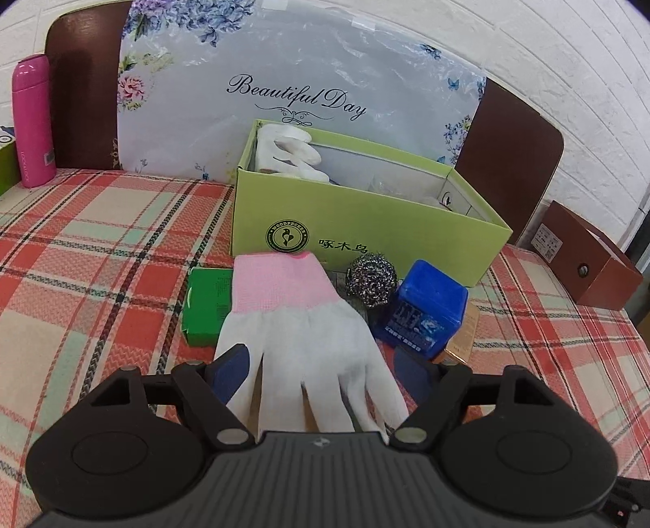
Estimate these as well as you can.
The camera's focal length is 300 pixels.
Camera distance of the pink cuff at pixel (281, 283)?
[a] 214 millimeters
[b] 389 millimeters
a
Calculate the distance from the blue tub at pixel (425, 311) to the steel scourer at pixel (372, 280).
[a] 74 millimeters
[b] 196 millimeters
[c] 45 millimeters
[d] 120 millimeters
c
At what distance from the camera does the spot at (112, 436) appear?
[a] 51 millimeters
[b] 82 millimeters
a
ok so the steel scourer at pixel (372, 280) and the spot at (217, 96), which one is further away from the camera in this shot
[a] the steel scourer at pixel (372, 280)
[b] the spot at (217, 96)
b
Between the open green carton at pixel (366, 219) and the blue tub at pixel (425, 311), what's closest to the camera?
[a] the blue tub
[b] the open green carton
a
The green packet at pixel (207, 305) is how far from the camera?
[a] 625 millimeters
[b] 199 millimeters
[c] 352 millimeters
b
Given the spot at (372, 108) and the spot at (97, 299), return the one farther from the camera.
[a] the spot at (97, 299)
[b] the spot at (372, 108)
b
